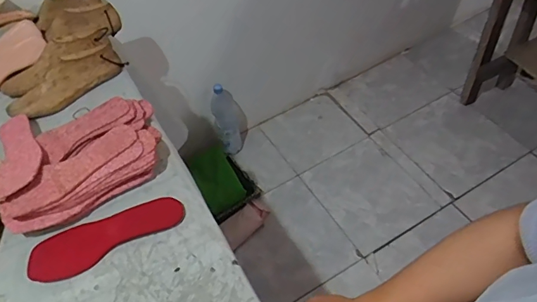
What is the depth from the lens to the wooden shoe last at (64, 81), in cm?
90.4
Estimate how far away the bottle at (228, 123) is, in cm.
167.9
